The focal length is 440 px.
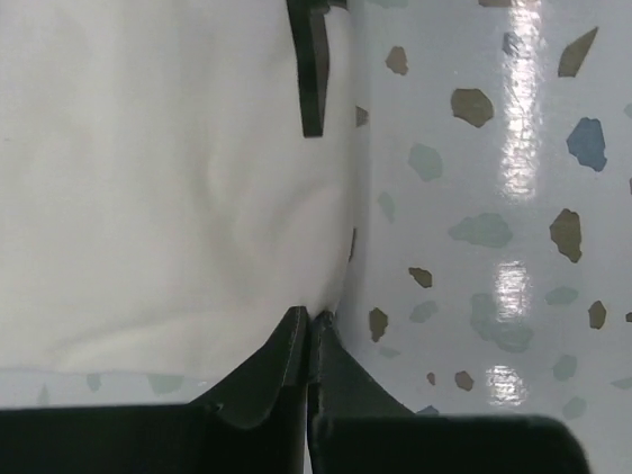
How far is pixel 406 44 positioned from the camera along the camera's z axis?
6.09 inches

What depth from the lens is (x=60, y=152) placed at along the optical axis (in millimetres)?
181

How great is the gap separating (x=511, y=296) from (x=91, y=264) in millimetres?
167

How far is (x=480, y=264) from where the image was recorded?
0.520 ft

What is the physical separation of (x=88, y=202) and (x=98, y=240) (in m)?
0.016

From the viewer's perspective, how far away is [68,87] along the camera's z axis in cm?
17.9

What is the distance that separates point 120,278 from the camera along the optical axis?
0.597ft

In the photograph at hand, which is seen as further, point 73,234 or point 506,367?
point 73,234

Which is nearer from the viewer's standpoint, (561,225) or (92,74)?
(561,225)

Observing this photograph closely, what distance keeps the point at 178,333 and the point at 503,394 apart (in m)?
0.131

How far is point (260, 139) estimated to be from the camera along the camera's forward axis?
16.5 centimetres

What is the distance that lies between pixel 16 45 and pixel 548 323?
234mm

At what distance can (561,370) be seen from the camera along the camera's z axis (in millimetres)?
157

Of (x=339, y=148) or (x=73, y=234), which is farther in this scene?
(x=73, y=234)

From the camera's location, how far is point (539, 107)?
0.488ft

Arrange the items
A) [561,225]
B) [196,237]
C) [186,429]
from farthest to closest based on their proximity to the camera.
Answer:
[196,237], [561,225], [186,429]

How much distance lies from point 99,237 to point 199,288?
4.7 centimetres

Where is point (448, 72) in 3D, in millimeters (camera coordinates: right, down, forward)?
(47, -58, 153)

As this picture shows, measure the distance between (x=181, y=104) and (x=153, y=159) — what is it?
0.024 meters

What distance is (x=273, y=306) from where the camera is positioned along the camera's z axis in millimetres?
173

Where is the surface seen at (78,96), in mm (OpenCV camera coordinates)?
(-94, -56, 178)

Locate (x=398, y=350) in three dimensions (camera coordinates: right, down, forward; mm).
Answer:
(32, 44, 168)

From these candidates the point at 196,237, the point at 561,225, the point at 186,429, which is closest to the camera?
the point at 186,429
